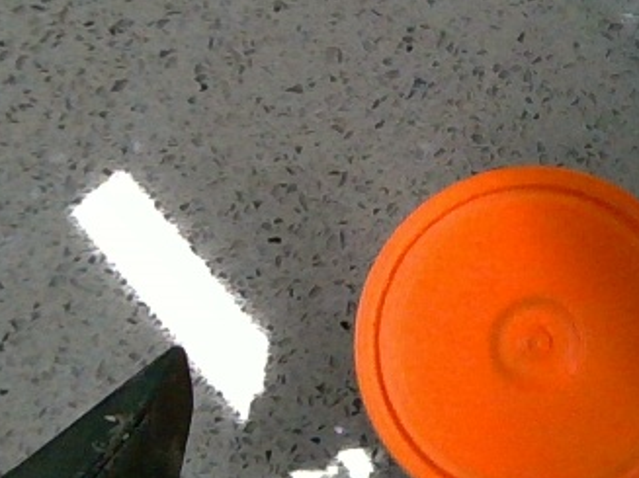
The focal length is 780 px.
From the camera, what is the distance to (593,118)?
0.170 metres

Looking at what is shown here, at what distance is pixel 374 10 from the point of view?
178 mm

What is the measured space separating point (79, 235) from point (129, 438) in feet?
0.354

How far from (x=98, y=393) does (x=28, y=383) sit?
0.016m

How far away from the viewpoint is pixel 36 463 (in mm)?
81

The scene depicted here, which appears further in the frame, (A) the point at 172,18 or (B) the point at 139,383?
(A) the point at 172,18

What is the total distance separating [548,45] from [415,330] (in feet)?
0.336

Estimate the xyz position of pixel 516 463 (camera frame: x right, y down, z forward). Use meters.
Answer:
(0.024, 0.028, 0.094)

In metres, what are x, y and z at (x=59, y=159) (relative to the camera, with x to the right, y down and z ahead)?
(-0.059, -0.019, 0.186)

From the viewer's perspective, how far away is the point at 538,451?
0.094 metres

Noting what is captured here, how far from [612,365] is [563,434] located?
0.010 meters

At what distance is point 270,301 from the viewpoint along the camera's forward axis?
17.9cm

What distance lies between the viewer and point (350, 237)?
177 millimetres

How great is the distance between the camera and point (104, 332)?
0.183 meters

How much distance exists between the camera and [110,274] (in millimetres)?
184

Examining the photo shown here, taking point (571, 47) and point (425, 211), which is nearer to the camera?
point (425, 211)

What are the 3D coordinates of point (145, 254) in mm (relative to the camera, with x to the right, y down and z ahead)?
(-39, 3, 183)

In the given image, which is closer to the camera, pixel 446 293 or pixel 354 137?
pixel 446 293

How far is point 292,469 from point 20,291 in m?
0.073

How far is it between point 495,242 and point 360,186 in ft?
0.271

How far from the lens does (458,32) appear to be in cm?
17.5
